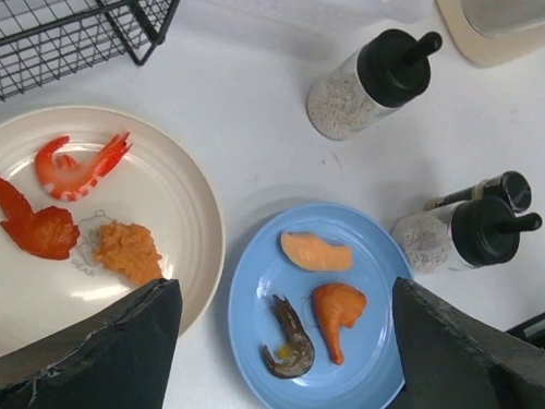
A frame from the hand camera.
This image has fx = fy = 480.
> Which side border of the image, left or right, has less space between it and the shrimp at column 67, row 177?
left
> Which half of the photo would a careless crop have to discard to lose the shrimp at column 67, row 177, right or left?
left
